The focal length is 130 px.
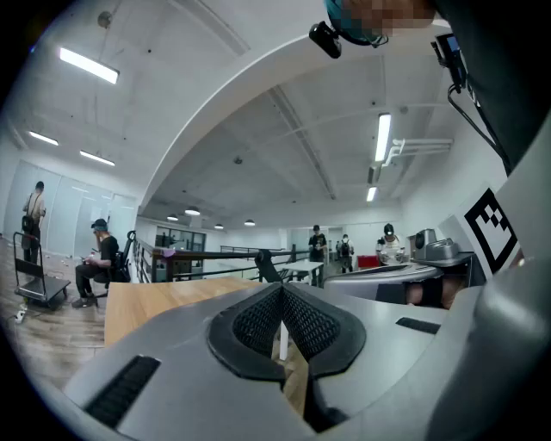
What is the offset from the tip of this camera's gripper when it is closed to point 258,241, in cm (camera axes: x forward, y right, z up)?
(637.6, -101.2, -106.3)

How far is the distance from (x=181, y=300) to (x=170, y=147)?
1.65m

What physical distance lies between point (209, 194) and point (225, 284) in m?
5.16

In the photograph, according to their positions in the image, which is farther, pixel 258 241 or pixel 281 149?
pixel 258 241

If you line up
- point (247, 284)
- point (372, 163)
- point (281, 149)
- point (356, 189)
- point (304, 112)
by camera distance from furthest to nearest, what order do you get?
point (356, 189) → point (281, 149) → point (372, 163) → point (304, 112) → point (247, 284)

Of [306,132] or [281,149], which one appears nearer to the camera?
[306,132]

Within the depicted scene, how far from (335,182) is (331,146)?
71.02 inches

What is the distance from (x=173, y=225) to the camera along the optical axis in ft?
17.87

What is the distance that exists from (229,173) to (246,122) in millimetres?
2053

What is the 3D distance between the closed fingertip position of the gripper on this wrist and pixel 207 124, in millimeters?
1452

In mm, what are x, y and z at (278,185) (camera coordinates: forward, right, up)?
(4838, 0, 1298)

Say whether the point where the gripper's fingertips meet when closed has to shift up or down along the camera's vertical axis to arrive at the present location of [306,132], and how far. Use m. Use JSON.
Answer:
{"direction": "up", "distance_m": 1.884}

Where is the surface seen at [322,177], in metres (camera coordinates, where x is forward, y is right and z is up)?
(4.078, 1.456, 1.390)

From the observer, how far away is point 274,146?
2.98 m

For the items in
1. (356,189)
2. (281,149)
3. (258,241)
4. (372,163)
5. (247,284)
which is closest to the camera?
(247,284)

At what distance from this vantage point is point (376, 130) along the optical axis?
6.605 feet

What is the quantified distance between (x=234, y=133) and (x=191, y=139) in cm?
179.7

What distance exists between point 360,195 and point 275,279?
17.509 feet

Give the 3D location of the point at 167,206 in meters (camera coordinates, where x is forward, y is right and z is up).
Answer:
(5.336, -5.565, 0.672)

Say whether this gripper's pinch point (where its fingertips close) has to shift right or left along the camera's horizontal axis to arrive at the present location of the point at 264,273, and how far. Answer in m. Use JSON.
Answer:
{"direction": "left", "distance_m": 0.176}

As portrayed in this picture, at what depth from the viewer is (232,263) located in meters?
7.20

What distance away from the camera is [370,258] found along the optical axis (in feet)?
13.69

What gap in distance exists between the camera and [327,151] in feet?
9.65

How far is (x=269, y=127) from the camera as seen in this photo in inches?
95.65

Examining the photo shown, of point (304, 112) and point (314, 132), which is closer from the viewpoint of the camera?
point (304, 112)

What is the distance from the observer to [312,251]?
346.5 cm

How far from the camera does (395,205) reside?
441.2cm
